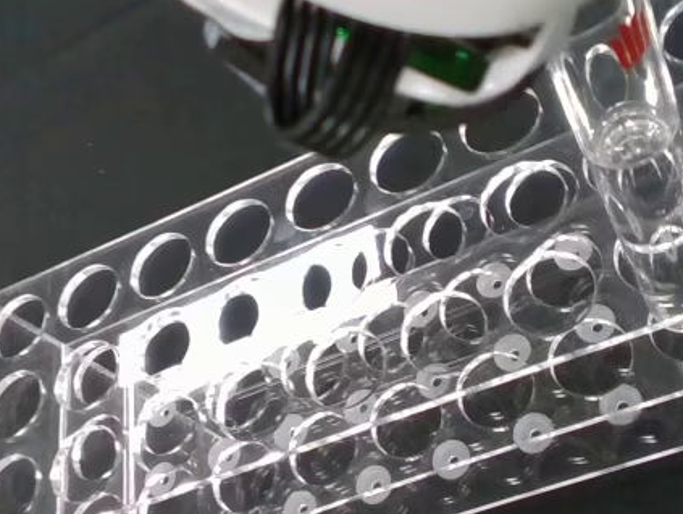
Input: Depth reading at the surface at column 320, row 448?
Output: About 28.0 cm.
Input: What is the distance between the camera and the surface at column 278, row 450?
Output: About 25.7 cm.
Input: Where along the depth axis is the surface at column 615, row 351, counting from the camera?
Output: About 24.9 cm.
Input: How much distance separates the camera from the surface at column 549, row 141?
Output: About 24.7 cm.
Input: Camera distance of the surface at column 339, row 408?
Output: About 25.6 cm.
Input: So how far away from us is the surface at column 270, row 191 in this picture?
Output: About 25.4 cm.
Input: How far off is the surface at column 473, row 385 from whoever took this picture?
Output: About 23.7 cm.
